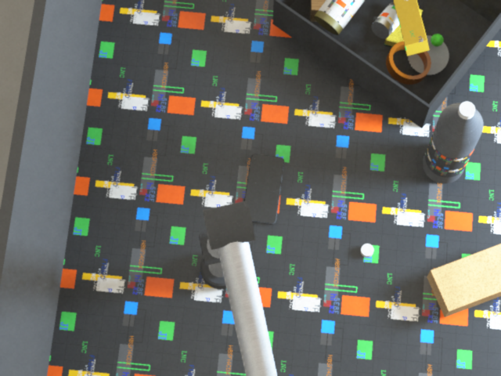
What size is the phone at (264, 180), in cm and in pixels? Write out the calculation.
Real size ≈ 14.8 cm
Endpoints: (258, 223), (268, 155)
Apparent size = √((268 - 258)² + (223 - 155)²) = 69 px
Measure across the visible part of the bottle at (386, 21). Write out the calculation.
Real size ≈ 6.2 cm
Endpoints: (376, 35), (395, 12)
Apparent size = √((395 - 376)² + (35 - 12)²) = 30 px
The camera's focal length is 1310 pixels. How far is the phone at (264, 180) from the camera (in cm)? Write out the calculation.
Distance = focal length × real size / apparent size = 1310 × 14.8 / 69 = 281.0 cm
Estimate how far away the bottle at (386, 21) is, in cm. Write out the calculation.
Distance = focal length × real size / apparent size = 1310 × 6.2 / 30 = 270.7 cm
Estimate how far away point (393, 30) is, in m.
2.762
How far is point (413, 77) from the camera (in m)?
2.745
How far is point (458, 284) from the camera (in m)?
2.620
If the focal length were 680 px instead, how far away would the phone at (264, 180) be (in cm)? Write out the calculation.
Distance = focal length × real size / apparent size = 680 × 14.8 / 69 = 145.9 cm
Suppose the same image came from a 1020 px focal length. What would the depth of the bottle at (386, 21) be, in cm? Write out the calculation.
Distance = focal length × real size / apparent size = 1020 × 6.2 / 30 = 210.8 cm
